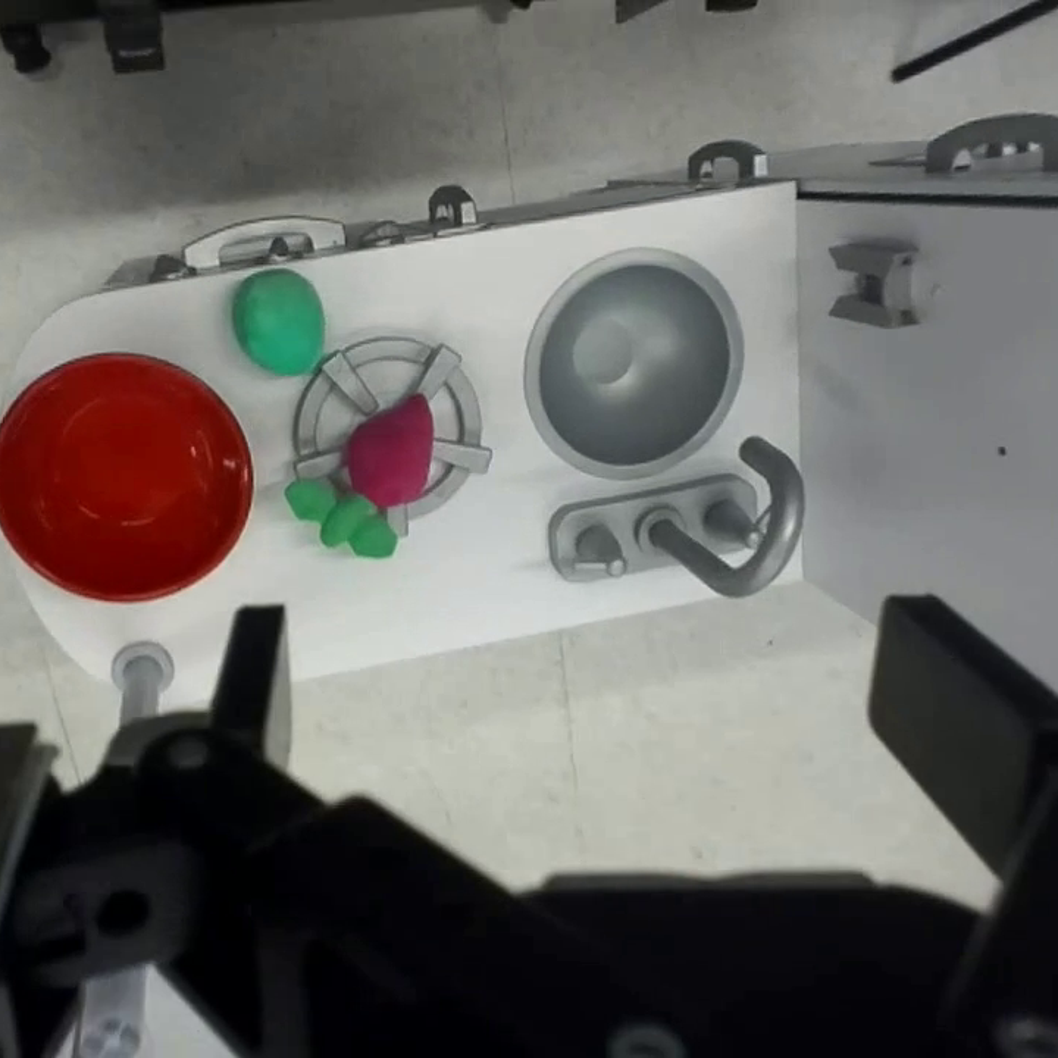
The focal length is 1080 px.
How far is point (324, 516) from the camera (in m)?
0.749
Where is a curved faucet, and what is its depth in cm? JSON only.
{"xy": [767, 534], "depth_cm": 79.5}
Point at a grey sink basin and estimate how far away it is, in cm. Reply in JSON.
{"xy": [637, 343], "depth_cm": 79.8}
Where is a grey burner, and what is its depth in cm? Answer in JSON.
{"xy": [388, 369], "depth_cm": 76.0}
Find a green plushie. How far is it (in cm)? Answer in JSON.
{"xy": [278, 318], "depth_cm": 70.8}
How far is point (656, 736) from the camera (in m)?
1.401
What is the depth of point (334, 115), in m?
1.112
